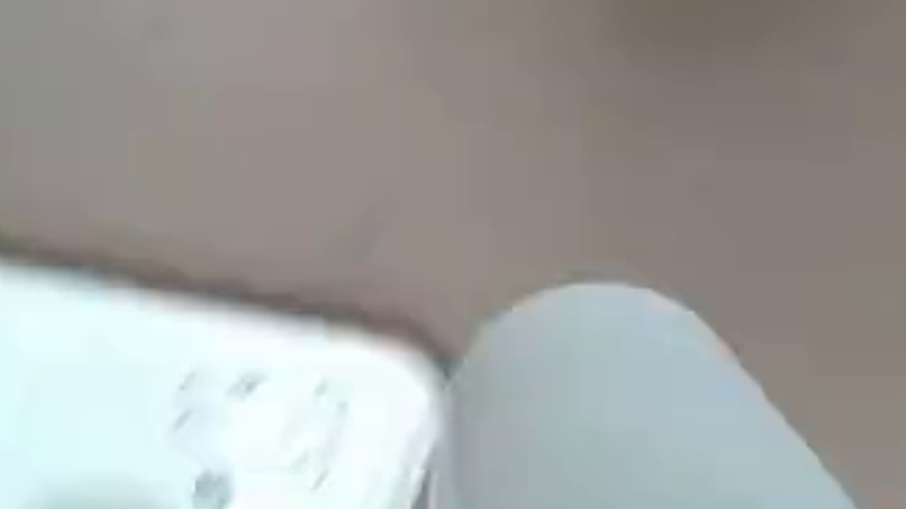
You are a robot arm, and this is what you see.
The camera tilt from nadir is 35 degrees.
